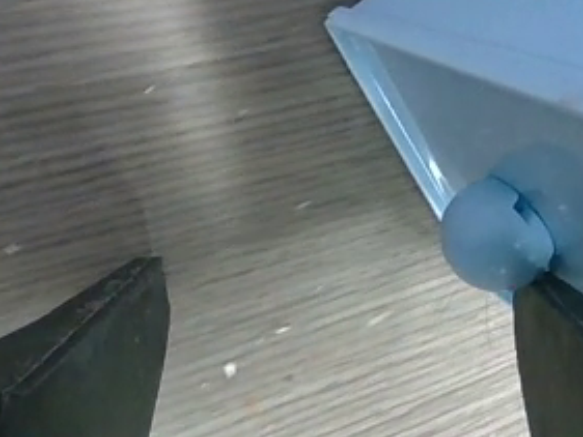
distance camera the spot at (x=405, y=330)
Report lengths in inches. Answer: about 7.2 inches
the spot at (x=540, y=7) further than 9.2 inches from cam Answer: no
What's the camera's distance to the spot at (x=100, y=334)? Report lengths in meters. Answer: about 0.111 meters
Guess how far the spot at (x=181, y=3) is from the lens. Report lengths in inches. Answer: about 5.4 inches
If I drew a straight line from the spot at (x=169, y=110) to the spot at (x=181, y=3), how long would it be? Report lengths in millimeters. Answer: about 19 millimeters
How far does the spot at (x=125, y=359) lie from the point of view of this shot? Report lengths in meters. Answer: about 0.123 meters
